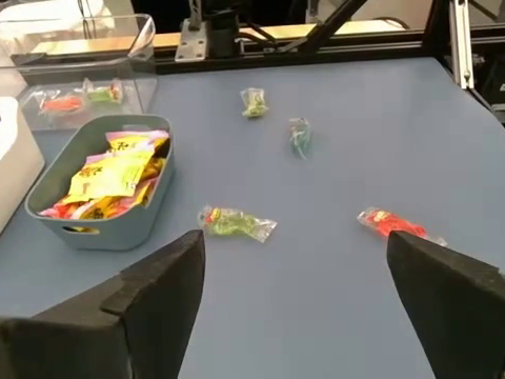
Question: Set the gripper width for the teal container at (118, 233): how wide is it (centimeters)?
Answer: 16.4 cm

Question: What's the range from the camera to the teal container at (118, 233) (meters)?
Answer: 0.304 m

